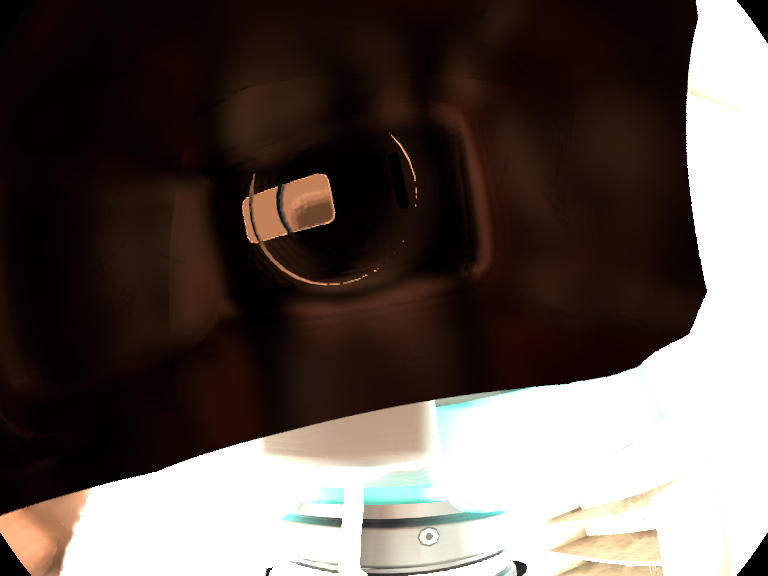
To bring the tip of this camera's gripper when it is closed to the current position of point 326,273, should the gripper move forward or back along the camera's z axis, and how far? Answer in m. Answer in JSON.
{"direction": "back", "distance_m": 0.094}

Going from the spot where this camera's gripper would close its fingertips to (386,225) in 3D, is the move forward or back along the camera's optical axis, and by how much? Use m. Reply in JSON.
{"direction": "back", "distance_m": 0.097}

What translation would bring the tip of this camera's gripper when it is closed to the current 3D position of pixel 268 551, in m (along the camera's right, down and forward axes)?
(-1.059, 2.436, 1.360)

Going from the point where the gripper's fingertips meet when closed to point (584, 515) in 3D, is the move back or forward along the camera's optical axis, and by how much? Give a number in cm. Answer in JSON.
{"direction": "forward", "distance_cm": 96.2}

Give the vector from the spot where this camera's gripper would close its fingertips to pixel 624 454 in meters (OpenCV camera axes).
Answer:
(1.682, 1.185, 0.973)

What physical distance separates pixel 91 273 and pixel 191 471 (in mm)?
2340

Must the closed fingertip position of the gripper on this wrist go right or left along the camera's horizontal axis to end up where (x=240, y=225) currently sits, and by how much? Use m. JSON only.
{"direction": "left", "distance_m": 0.037}

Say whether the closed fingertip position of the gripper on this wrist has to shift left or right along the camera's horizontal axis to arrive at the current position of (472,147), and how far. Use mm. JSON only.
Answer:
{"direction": "right", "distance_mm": 18}

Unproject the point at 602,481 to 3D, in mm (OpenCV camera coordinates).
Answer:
(1783, 1579, 1323)

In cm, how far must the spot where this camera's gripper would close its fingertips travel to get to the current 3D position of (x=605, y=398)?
161.0

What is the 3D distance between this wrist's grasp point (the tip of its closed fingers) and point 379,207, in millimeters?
98

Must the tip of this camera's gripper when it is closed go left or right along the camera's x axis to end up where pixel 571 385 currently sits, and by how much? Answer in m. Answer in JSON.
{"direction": "right", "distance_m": 0.046}

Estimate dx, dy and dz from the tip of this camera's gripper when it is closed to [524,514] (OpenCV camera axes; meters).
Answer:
(1.335, 2.172, 1.572)

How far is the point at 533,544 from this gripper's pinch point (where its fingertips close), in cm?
305.0

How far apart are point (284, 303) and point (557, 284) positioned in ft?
0.189

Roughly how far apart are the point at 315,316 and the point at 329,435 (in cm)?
2.5

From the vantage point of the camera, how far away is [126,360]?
3.1cm

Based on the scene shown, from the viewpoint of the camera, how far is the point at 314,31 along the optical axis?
21 millimetres

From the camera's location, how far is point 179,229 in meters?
0.051

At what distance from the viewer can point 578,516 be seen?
119.8cm
